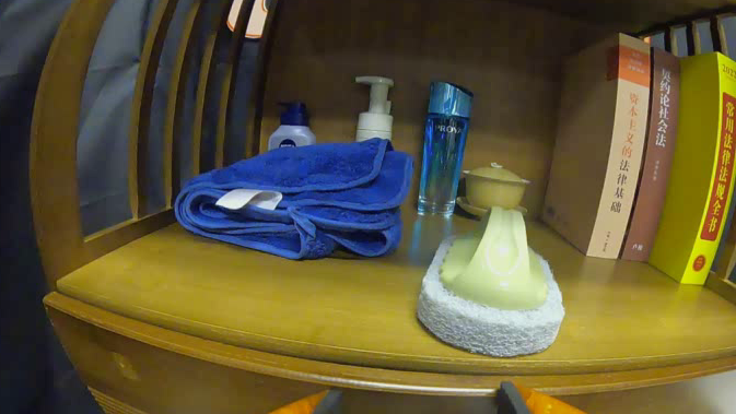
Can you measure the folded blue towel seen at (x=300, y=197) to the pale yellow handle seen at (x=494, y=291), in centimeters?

16.8

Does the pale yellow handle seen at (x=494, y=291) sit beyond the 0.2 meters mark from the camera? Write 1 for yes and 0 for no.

0

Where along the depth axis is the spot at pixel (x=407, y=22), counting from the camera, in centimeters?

45.5

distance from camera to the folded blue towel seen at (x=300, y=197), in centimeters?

26.9

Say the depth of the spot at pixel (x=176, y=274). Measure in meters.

0.215

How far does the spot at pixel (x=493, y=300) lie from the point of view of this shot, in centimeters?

15.3

